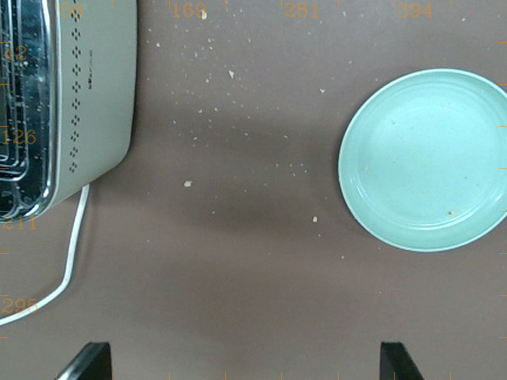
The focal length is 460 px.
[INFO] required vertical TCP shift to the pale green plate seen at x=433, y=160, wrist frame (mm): 54 up
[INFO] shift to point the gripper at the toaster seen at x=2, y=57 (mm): 179 left; 133 up
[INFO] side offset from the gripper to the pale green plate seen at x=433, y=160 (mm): 180 right
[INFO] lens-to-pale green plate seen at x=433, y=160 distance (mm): 492
